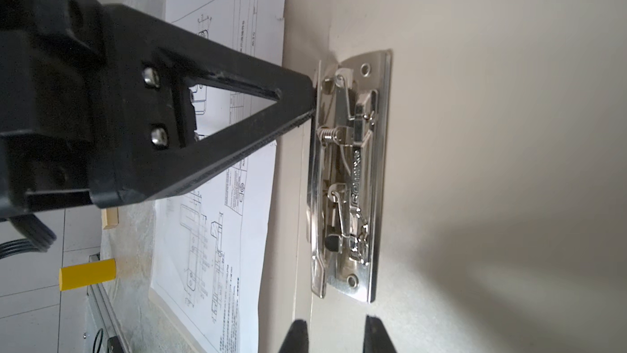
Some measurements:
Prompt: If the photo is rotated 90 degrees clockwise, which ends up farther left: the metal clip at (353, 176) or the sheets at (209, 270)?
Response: The sheets.

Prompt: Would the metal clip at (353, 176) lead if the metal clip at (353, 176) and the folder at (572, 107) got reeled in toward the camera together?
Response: No.

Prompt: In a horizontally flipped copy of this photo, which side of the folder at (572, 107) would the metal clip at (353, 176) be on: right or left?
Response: Right.

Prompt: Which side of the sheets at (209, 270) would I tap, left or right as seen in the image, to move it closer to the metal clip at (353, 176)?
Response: Left.

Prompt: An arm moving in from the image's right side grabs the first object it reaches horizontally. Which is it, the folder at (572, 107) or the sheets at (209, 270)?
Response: The folder.

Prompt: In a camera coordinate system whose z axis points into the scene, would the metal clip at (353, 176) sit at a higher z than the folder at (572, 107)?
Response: Yes.

